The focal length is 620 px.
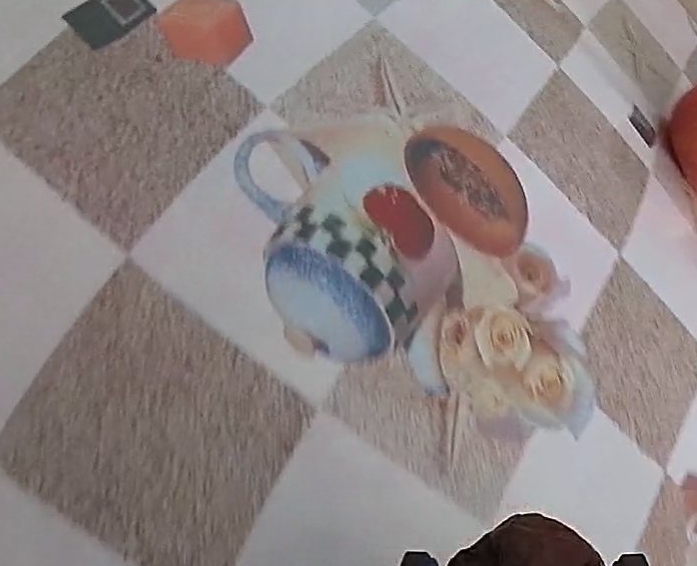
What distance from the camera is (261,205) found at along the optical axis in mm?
172

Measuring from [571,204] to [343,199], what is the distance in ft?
0.32

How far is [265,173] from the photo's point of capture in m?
0.17

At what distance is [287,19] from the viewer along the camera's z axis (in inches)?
7.64

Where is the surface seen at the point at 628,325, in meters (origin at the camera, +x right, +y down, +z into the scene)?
(0.108, 0.015, 0.220)

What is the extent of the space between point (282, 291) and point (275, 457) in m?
0.04

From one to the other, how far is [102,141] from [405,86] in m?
0.10

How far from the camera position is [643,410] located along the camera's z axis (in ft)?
0.70

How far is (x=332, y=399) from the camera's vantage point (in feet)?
0.54

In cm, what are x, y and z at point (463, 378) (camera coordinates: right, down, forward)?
(3.5, 2.9, 18.4)

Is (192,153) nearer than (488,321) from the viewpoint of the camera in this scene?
Yes

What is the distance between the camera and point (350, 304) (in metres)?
0.18

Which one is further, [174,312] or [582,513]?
[582,513]

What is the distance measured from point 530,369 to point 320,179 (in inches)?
3.65

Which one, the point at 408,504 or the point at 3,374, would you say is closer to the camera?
the point at 3,374

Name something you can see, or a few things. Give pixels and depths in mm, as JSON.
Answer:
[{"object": "bench", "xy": [36, 342], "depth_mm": 136}]

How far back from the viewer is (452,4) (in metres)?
0.23

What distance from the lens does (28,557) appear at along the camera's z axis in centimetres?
11.8
